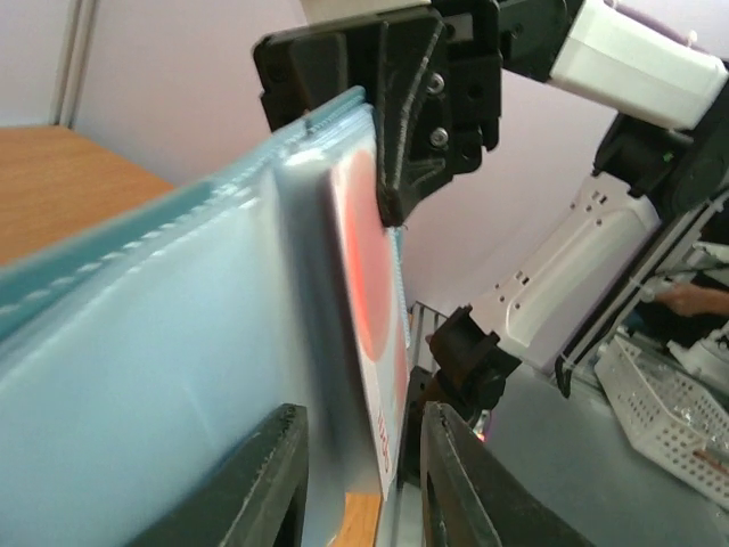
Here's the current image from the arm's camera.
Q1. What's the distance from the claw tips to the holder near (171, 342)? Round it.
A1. The holder near (171, 342) is 0.05 metres away.

